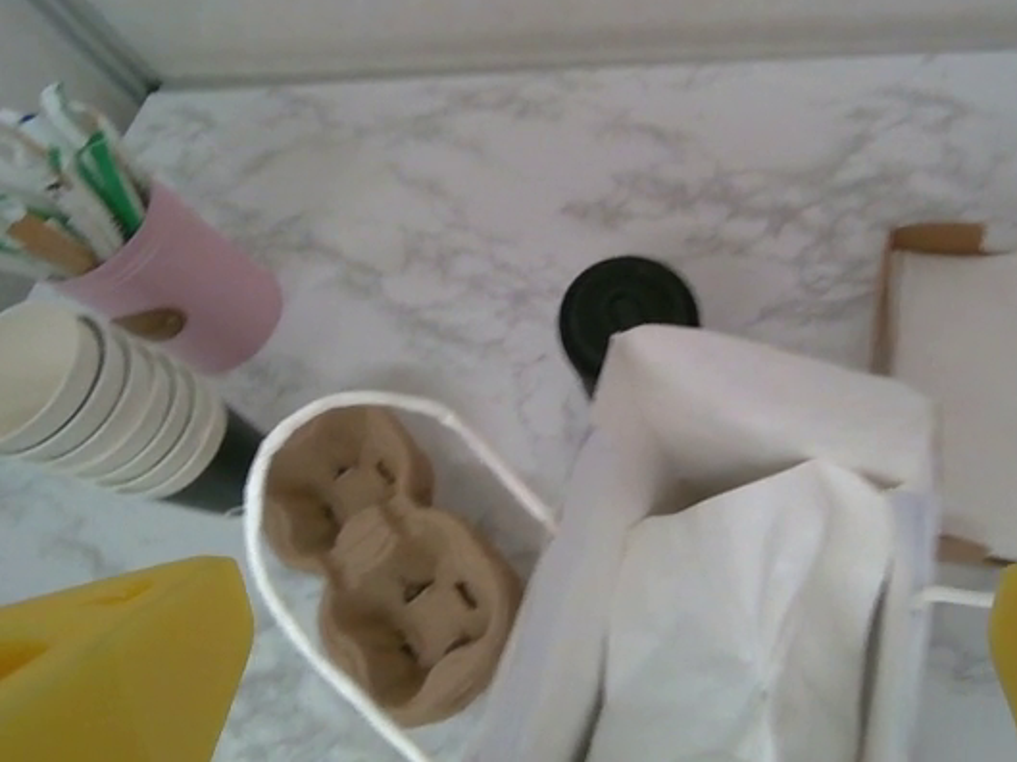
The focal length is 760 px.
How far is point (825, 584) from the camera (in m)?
0.314
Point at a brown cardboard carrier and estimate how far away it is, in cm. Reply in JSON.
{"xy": [942, 237], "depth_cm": 50.9}
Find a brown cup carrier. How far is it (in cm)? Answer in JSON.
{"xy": [420, 597], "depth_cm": 47.4}
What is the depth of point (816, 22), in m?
0.672
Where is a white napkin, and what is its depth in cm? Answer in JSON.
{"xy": [750, 589], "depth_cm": 30.5}
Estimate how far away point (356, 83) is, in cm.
80.2
